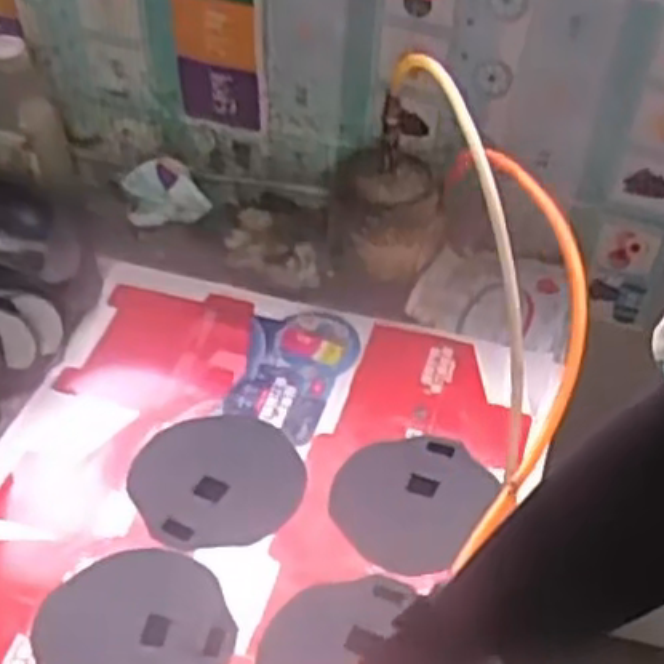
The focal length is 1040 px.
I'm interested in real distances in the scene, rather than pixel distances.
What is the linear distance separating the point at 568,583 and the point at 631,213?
0.692 m

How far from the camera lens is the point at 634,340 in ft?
4.073

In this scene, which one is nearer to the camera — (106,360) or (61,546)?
(61,546)

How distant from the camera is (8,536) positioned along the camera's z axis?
897mm

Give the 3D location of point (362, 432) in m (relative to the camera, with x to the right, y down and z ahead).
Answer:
(0.030, 0.096, 0.978)

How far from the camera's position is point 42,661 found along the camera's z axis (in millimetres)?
811

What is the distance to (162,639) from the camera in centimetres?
81.5

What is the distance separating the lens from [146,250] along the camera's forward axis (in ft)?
3.806

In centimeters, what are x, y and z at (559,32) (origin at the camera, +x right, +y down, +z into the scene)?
(24.4, -31.5, 111.6)

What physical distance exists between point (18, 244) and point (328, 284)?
306 millimetres

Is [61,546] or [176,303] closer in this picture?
[61,546]

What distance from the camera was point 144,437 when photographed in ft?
3.193

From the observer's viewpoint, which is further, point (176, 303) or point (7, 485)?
point (176, 303)

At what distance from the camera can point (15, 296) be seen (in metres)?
0.997

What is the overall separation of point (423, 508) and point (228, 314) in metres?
0.316

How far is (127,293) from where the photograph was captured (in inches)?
44.16

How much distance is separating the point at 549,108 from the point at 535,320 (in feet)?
0.786

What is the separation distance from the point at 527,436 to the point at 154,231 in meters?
0.484

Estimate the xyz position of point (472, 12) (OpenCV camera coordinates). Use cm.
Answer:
(15.2, -33.6, 112.6)

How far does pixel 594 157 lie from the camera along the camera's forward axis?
3.829ft

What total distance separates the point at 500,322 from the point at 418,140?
8.88 inches
